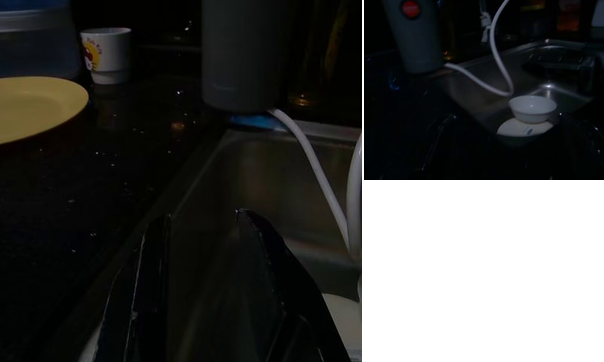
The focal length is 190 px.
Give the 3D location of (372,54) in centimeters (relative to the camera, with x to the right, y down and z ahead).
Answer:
(-30.9, -10.0, 52.1)

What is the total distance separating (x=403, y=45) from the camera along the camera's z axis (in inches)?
17.67

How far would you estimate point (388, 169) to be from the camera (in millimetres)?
210

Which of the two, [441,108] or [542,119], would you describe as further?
[542,119]

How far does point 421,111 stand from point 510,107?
0.321 meters

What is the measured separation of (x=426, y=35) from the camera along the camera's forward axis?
449 millimetres

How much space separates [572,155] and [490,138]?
156 mm

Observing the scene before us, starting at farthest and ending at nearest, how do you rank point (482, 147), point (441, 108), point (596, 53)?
point (441, 108), point (482, 147), point (596, 53)

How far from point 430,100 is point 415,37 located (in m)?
0.183

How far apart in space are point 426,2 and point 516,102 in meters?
0.393

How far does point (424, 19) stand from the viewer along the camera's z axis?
0.433 metres

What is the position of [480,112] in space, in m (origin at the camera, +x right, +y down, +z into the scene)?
(-0.011, 0.073, 0.611)

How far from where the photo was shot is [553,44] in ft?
2.372

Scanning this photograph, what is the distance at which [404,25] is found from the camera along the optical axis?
423 mm

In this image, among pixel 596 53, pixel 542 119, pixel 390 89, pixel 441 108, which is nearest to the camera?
pixel 596 53

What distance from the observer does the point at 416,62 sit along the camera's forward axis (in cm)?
46.7

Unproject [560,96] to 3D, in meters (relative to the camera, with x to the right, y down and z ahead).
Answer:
(0.282, 0.024, 0.667)

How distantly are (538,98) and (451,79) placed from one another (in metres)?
0.299

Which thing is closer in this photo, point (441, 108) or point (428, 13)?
point (441, 108)

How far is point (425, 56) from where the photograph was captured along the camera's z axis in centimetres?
46.8

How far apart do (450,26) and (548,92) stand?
0.427 meters

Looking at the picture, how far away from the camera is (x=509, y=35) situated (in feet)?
2.322

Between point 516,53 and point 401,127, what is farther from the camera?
point 516,53
